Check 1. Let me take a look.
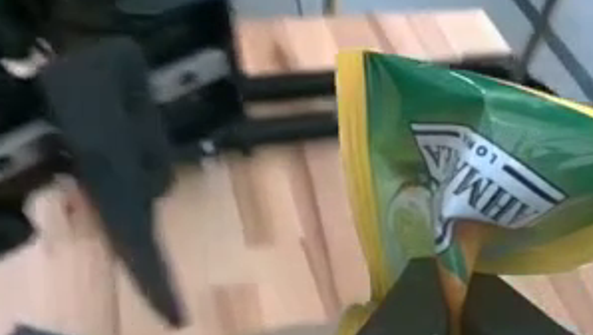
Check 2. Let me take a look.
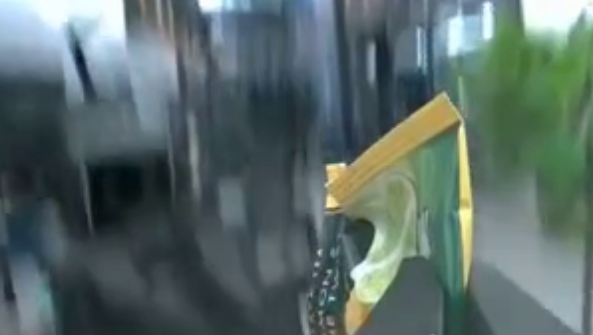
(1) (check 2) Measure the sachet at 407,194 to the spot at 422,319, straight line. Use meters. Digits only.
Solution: 0.035
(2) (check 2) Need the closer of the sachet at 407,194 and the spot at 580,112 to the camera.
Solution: sachet at 407,194
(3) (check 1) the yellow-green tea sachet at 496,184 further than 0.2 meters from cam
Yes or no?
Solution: No.
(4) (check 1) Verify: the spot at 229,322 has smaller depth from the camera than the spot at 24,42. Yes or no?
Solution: No.
